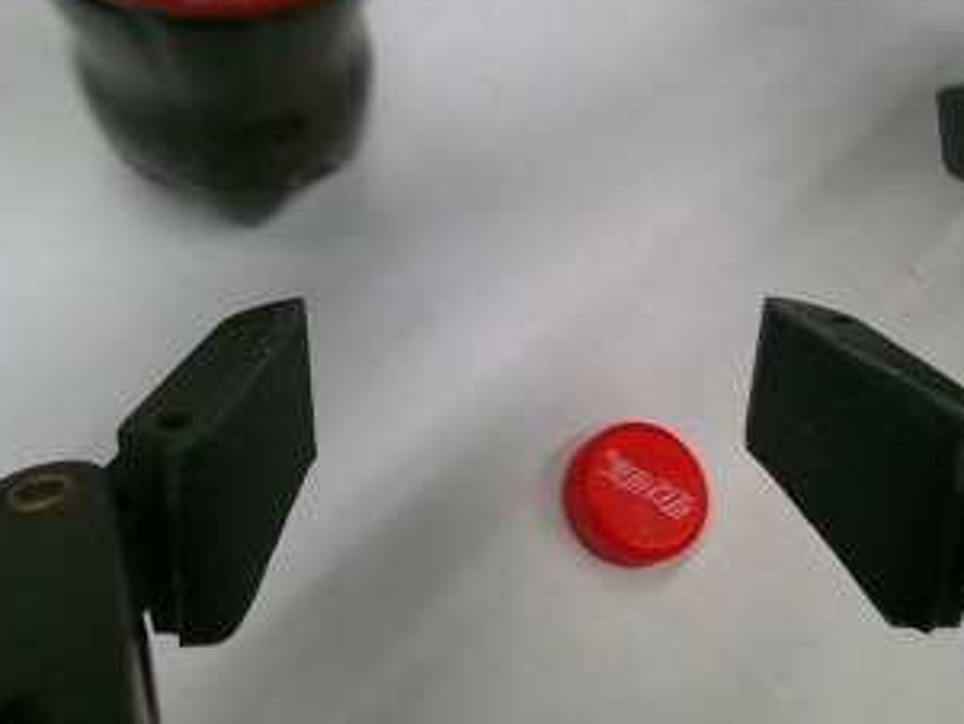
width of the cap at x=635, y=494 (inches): 1.2
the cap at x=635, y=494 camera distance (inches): 5.9
